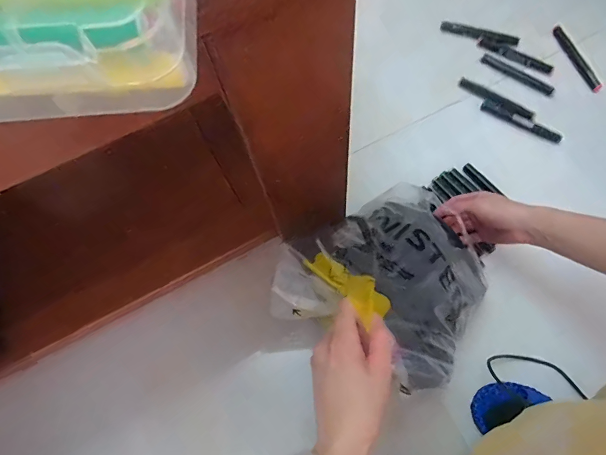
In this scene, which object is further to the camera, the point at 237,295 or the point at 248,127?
the point at 237,295

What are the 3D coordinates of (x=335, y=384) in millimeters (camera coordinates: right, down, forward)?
(27, 128, 305)

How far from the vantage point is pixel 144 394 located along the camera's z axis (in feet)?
2.09

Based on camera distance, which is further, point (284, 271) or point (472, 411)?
point (472, 411)

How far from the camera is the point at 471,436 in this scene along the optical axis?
521mm

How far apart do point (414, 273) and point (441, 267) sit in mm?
51

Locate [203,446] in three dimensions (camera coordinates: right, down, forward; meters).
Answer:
(-0.156, 0.347, 0.606)

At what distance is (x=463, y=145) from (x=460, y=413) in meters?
0.48

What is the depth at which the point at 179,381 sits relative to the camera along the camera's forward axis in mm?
654

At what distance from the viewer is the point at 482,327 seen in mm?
580

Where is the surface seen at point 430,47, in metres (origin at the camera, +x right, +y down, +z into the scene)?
(0.241, -0.331, 0.751)

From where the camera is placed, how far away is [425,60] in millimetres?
746

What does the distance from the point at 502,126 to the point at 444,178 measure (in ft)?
0.54

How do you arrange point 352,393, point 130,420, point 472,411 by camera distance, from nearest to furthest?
point 352,393 < point 472,411 < point 130,420

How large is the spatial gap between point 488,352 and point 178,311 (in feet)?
1.73

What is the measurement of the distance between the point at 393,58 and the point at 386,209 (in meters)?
0.38

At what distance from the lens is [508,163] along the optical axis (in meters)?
0.72

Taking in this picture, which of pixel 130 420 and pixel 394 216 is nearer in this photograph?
pixel 394 216

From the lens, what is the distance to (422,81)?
747mm

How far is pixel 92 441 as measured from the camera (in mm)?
587

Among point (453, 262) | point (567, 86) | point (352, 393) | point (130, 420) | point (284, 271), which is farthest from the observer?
point (567, 86)

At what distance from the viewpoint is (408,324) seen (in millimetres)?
386

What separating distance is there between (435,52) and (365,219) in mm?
441
